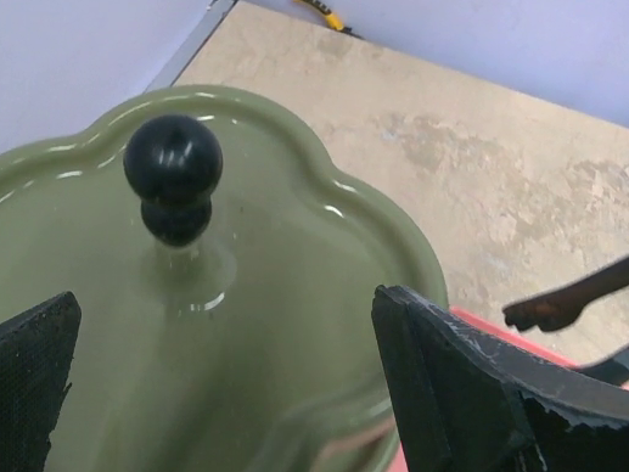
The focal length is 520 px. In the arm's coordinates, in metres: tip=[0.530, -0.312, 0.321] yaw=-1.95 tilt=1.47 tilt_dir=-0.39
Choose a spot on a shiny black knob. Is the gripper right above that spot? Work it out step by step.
Shiny black knob: pixel (173, 151)
Spot straight below the gripper: (232, 363)
Error right in the picture: about -0.018 m
Error up in the picture: about 0.033 m
Picture right, in the arm's axes = (cos(yaw), sin(yaw)) = (cos(-1.95), sin(-1.95)) = (-0.370, -0.929)
Picture up, in the arm's axes = (-sin(yaw), cos(yaw)) = (0.929, -0.370)
Move = error right * picture right + error up * picture up = -0.018 * (-0.370, -0.929) + 0.033 * (0.929, -0.370) = (0.037, 0.005) m
New position = tip + move = (0.530, -0.312) + (0.037, 0.005) = (0.567, -0.307) m
Length of the move = sqrt(0.037^2 + 0.005^2) = 0.037 m
Lined up (within 0.02 m)? 0.037 >= 0.02, so no
